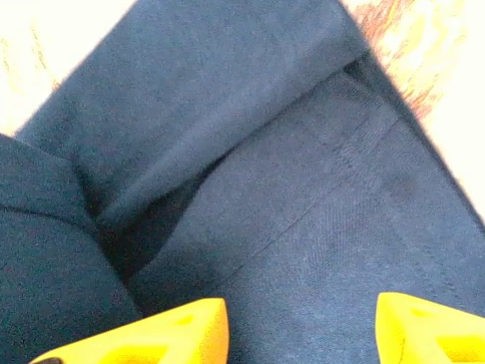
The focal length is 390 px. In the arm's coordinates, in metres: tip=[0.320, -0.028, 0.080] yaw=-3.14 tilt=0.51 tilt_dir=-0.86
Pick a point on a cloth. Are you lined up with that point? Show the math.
Cloth: pixel (231, 147)
Spot straight below the gripper: (357, 242)
Error right in the picture: about -0.052 m
Error up in the picture: about 0.038 m
Picture right, in the arm's axes = (cos(yaw), sin(yaw)) = (cos(-3.14), sin(-3.14)) = (-1.000, -0.002)
Picture up, in the arm's axes = (-sin(yaw), cos(yaw)) = (0.002, -1.000)
Move = error right * picture right + error up * picture up = -0.052 * (-1.000, -0.002) + 0.038 * (0.002, -1.000) = (0.052, -0.038) m
New position = tip + move = (0.320, -0.028) + (0.052, -0.038) = (0.372, -0.066) m
Length of the move = sqrt(0.052^2 + (-0.038)^2) = 0.064 m
Lined up (within 0.02 m)? 0.064 >= 0.02, so no
